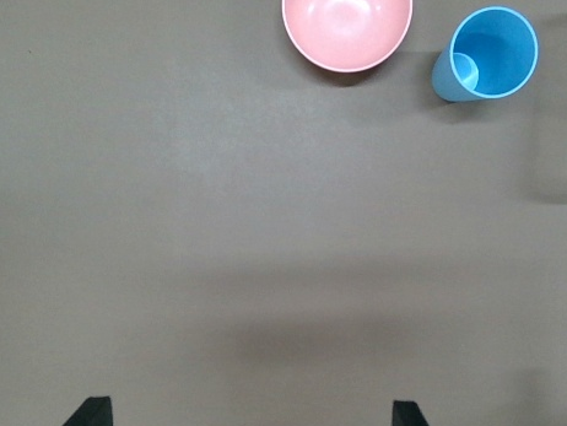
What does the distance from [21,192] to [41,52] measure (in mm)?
164

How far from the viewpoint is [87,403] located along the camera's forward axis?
0.141 m

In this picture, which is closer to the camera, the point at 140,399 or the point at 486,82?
the point at 486,82

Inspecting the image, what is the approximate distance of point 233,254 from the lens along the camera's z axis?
0.568 metres

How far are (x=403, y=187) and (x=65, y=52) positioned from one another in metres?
0.421

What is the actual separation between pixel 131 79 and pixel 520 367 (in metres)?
0.583

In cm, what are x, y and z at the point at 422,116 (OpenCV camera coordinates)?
(16.2, -11.2, 55.6)

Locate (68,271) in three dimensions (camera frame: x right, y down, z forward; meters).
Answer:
(-0.261, 0.071, 0.572)

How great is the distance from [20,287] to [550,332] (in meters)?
0.651

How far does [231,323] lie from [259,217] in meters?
0.133

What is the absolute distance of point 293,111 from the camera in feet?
1.828

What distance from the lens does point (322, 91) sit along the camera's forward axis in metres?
0.555

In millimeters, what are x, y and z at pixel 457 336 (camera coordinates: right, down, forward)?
(213, 152, 571)

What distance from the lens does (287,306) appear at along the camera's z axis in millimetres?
571

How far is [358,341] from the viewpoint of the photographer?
573 millimetres

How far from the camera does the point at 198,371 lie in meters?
0.577

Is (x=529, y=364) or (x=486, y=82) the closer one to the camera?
(x=486, y=82)

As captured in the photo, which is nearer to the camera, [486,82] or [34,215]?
[486,82]

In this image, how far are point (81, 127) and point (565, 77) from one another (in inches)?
22.24

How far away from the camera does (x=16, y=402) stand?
1.913 ft

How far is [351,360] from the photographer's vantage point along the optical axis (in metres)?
0.575
